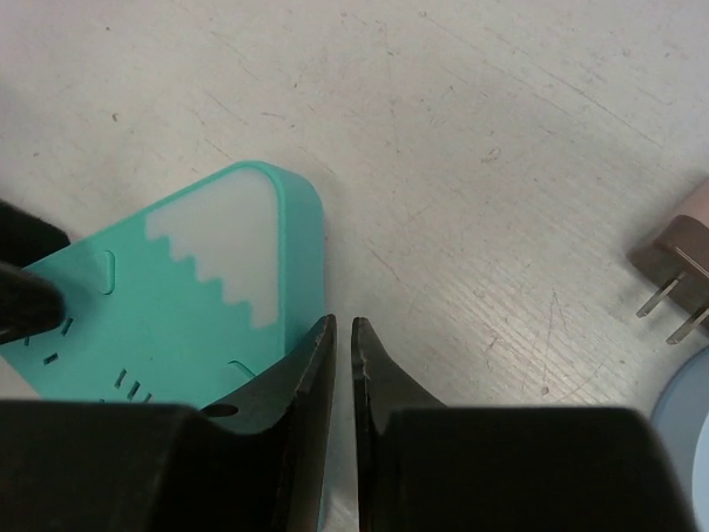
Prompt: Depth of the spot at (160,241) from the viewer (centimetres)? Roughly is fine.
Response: 15

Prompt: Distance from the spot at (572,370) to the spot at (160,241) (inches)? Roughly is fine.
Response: 6

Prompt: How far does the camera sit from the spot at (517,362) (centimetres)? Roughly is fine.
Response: 16

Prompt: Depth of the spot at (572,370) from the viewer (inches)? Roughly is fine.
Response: 6

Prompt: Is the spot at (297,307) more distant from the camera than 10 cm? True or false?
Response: True

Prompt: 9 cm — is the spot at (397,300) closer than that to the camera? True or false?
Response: False

